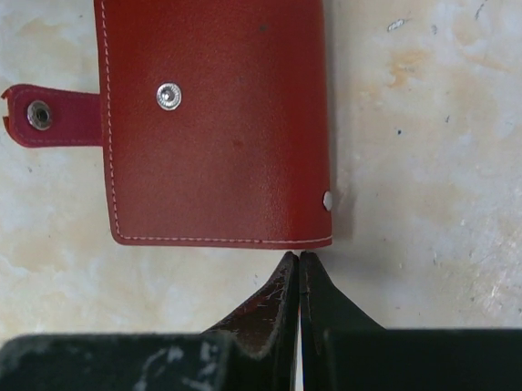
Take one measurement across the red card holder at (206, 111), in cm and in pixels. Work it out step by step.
Physical span ≈ 10.2 cm
Edge pixels: (9, 116), (326, 116)
Apparent span = 326 - 9 = 317 px
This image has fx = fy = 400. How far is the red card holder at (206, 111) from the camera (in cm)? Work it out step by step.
Distance = focal length * physical span / apparent span = 400 * 10.2 / 317 = 12.9 cm
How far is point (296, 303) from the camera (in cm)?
10.1
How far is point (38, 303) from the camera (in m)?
0.185
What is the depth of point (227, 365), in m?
0.036
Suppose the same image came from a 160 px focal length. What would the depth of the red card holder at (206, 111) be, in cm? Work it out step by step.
Distance = focal length * physical span / apparent span = 160 * 10.2 / 317 = 5.1 cm
